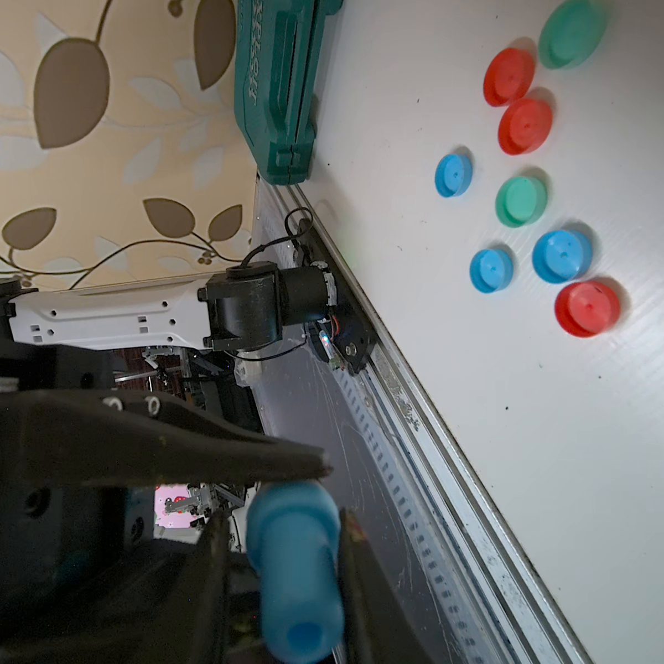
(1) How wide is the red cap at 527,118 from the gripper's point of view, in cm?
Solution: 2.6 centimetres
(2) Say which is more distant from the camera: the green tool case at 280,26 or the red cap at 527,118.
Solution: the green tool case
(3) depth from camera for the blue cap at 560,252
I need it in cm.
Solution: 19.0 centimetres
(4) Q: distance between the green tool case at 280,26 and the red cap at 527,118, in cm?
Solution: 27.1 centimetres
